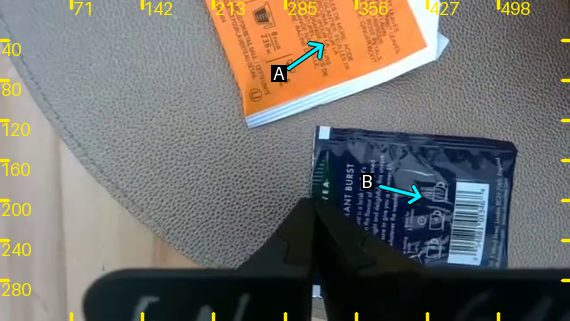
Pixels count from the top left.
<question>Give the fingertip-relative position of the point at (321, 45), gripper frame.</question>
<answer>0.2 cm to the right, 6.0 cm up, 1.4 cm forward</answer>
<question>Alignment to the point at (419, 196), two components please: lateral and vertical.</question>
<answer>3.9 cm to the right, 0.7 cm up</answer>
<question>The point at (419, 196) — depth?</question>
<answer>10.7 cm</answer>
